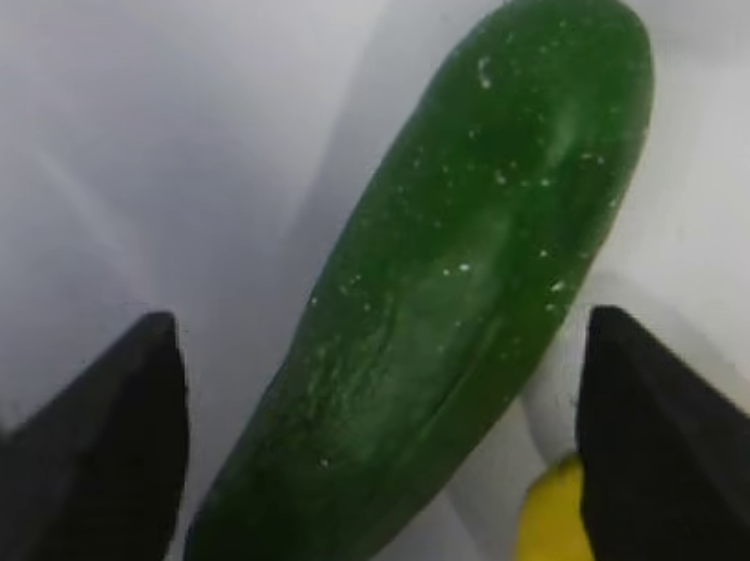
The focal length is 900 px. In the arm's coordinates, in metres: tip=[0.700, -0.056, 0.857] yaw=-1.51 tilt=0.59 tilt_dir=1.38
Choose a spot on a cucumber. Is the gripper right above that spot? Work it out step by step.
Cucumber: pixel (435, 309)
Where the gripper would land: (468, 298)
Gap right in the image: about -0.005 m
Gap up in the image: about -0.003 m
Image right, in the arm's axes = (cos(yaw), sin(yaw)) = (cos(-1.51), sin(-1.51)) = (0.061, -0.998)
Image up, in the arm's axes = (-sin(yaw), cos(yaw)) = (0.998, 0.061)
Move = gap right * image right + gap up * image up = -0.005 * (0.061, -0.998) + (-0.003) * (0.998, 0.061) = (-0.003, 0.005) m
Goal = tip + move = (0.700, -0.056) + (-0.003, 0.005) = (0.697, -0.051) m
Length of the move = sqrt((-0.003)^2 + 0.005^2) = 0.006 m
Lined up (within 0.02 m)? 0.006 < 0.02, so yes
